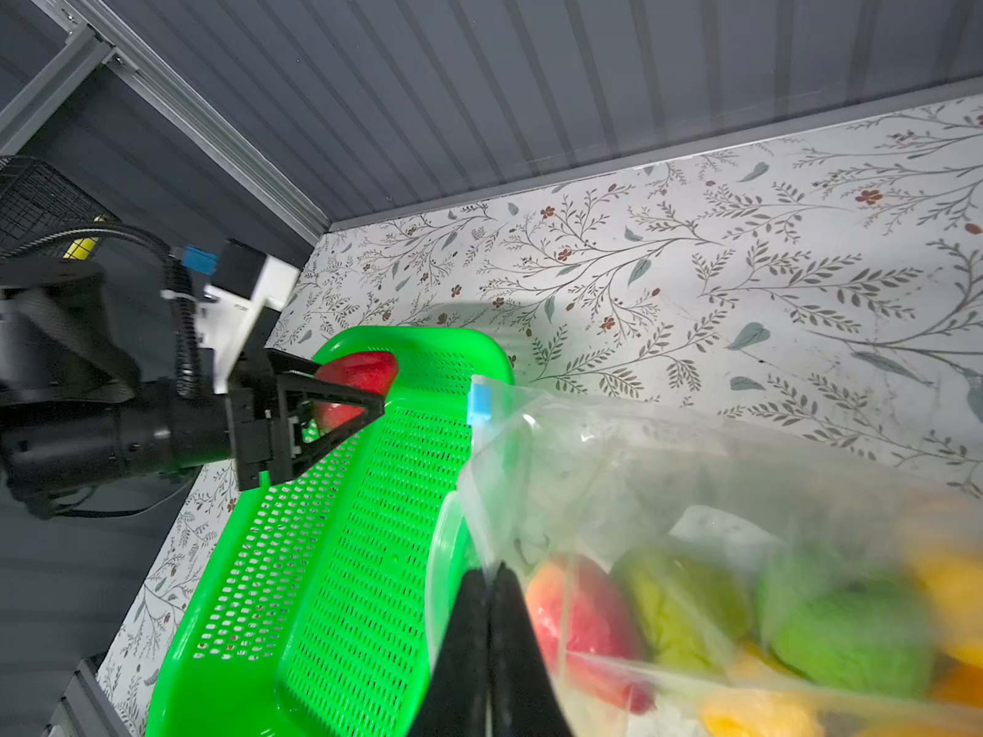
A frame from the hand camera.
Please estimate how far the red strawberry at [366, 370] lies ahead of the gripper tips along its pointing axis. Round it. ~9 in
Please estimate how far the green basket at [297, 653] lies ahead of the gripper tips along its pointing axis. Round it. ~7 in
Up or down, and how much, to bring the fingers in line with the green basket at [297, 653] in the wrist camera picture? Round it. down: 13 in
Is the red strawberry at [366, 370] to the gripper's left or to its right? left
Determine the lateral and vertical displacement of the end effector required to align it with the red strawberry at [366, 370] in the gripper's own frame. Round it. left: 4 in, then down: 3 in
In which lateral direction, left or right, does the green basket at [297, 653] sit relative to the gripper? left
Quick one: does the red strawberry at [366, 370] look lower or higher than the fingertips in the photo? higher
